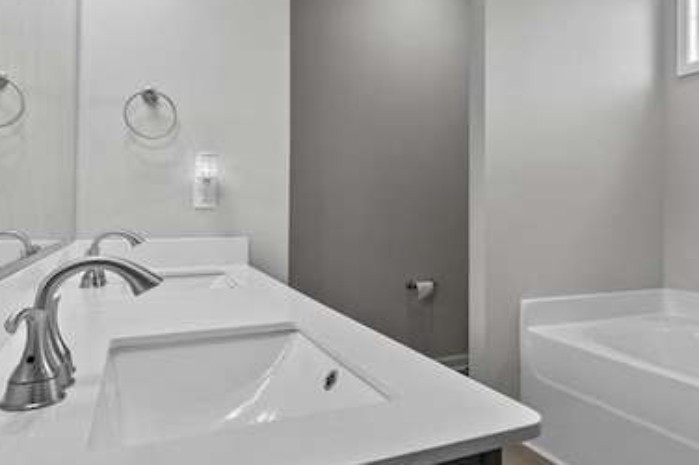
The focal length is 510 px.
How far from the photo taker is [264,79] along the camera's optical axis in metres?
1.97

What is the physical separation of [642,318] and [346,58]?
2.15 metres

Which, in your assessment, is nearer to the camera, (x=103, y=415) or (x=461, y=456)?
(x=461, y=456)

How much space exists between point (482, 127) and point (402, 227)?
2.95ft

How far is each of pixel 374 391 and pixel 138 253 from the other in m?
1.31

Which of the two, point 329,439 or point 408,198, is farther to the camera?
point 408,198

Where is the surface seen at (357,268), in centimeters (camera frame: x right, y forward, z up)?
(5, 300, -20)

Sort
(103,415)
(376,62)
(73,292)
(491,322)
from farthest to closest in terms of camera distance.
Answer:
(376,62) > (491,322) > (73,292) > (103,415)

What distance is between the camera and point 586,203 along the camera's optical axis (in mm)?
2660

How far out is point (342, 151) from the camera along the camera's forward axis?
9.65 ft

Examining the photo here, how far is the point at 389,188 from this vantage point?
10.1ft

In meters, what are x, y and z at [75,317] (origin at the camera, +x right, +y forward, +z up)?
(-0.55, 1.08, -0.17)

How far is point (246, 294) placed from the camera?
1298 mm

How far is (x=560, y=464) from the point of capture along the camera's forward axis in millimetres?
2179

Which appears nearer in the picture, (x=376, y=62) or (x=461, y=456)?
(x=461, y=456)

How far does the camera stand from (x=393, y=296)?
3097 millimetres

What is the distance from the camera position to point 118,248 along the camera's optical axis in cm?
173

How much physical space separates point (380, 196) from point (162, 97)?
4.98ft

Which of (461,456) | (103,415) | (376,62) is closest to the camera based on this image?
(461,456)

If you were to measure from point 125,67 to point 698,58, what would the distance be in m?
2.87

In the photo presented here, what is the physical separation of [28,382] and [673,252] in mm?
3112

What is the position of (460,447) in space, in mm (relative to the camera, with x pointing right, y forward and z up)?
(109, 506, -207)

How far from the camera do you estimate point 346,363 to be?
2.53 feet
